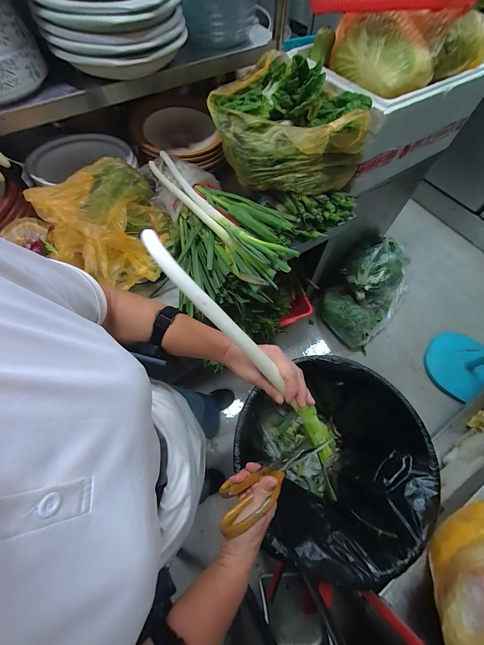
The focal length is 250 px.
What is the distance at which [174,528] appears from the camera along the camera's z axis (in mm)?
318

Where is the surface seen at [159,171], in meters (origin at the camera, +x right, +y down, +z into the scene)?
(-0.243, -0.444, 0.739)

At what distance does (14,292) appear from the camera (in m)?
0.187

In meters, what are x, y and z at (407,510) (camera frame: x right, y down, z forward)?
(0.377, 0.427, 0.573)

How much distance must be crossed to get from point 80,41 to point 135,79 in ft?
0.421

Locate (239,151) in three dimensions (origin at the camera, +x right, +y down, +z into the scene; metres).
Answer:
(-0.007, -0.490, 0.719)

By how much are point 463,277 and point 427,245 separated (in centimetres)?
34.1

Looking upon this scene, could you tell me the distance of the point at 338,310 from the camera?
149.6 centimetres

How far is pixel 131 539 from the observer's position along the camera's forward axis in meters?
0.185

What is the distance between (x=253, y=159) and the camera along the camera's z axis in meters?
0.712

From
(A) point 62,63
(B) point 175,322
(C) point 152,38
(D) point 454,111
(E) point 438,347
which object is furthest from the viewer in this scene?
(E) point 438,347

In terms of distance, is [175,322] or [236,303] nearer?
[175,322]

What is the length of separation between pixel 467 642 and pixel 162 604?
0.484 m

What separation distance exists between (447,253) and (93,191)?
229.3 cm

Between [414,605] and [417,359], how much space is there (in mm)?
1285

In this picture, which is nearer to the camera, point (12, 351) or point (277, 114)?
point (12, 351)

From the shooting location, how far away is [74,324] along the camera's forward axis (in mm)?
218

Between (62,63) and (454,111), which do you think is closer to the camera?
(62,63)

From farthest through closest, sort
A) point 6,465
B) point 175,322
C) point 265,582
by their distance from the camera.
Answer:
point 265,582 > point 175,322 > point 6,465

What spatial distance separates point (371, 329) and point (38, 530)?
1623mm

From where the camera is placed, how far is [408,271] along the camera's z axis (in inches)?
79.23

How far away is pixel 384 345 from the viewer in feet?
5.216

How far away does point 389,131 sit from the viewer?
2.471ft
